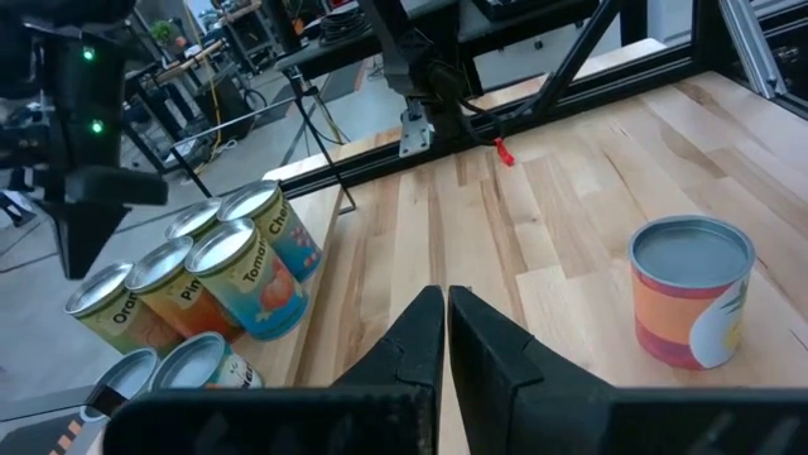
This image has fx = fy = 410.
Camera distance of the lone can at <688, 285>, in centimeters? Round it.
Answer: Roughly 24 cm.
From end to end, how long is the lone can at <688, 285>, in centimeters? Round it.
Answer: Maybe 10 cm.
